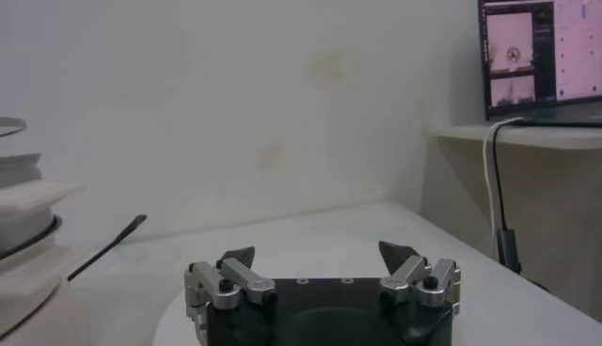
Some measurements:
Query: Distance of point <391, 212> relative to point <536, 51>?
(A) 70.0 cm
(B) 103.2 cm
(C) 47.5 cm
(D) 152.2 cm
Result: (C)
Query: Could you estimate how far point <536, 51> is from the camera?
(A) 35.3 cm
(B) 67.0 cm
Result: (B)
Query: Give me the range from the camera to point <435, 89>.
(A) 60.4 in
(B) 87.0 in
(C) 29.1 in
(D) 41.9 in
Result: (C)
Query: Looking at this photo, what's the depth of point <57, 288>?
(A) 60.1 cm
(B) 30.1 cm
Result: (B)
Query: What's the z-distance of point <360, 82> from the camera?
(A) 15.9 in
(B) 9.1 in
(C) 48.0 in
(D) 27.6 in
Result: (D)
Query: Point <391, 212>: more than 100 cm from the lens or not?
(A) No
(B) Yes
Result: (A)
